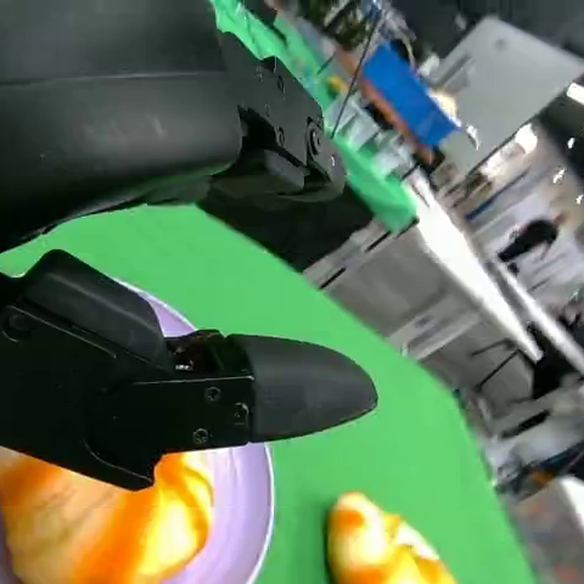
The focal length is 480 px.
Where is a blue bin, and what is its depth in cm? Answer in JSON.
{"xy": [386, 69], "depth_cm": 100.7}
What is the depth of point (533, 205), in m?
4.669
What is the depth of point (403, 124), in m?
1.009
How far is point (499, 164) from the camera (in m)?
4.661
